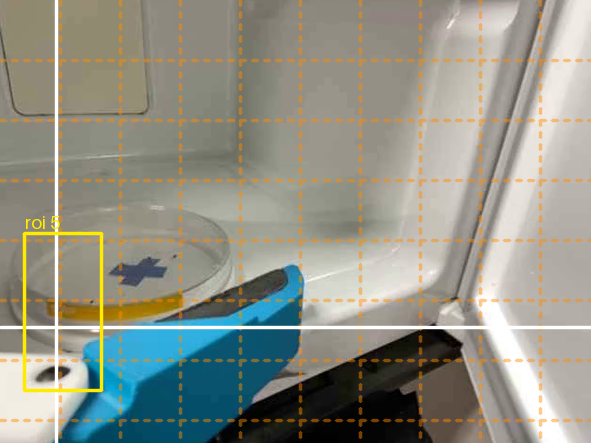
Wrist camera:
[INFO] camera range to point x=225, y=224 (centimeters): 27.8
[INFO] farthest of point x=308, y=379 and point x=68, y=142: point x=68, y=142
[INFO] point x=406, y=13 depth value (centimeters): 23.0
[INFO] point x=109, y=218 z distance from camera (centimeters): 23.0
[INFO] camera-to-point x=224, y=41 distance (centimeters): 37.2
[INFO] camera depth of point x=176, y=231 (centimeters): 23.4
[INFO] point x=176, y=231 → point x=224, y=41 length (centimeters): 21.4
